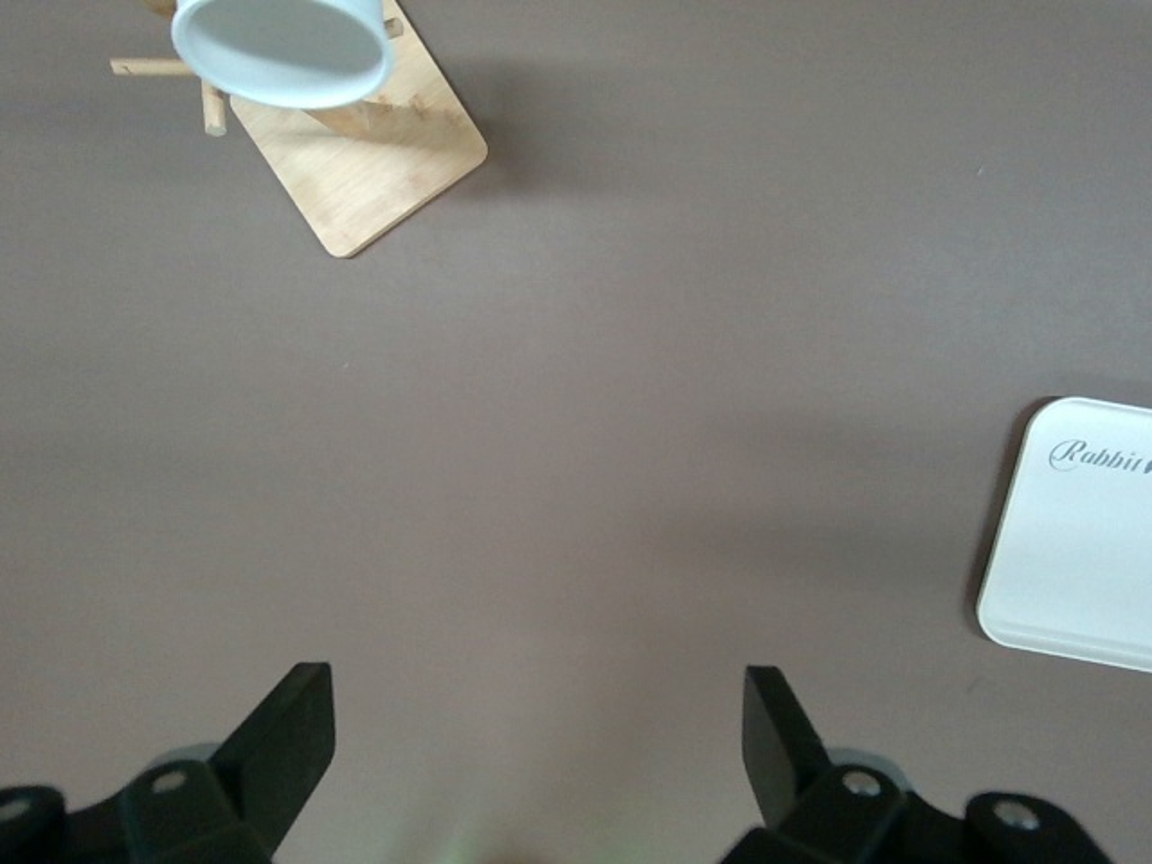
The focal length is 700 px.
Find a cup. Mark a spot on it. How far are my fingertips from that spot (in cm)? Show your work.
Where the fingertips would meet: at (538, 703), depth ≈ 16.4 cm
Cup: at (274, 53), depth ≈ 32.0 cm
Forward = object depth − fingertip depth = 32.0 − 16.4 = 15.6 cm
Right of the fingertips ≈ -13.2 cm
Down from the fingertips ≈ -24.1 cm
Total distance = √(forward² + right² + down²) = √(15.6² + (-13.2)² + (-24.1)²) = 31.6 cm
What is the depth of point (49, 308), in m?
0.61
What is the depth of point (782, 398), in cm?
58.9
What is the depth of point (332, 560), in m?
0.64
